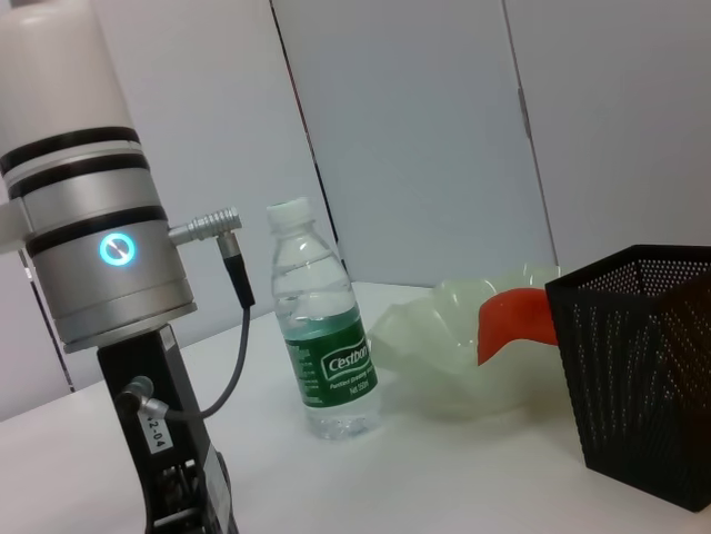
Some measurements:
What's the distance between the spot at (331, 306) and the bottle at (323, 335)? No need to be exact. Spell it out.
Two centimetres.
Could you check if the spot at (548, 475) is closer to the camera than 90 centimetres?
Yep.
Of the spot at (159, 413) and the spot at (509, 426), is the latter farther from the camera?
Yep.
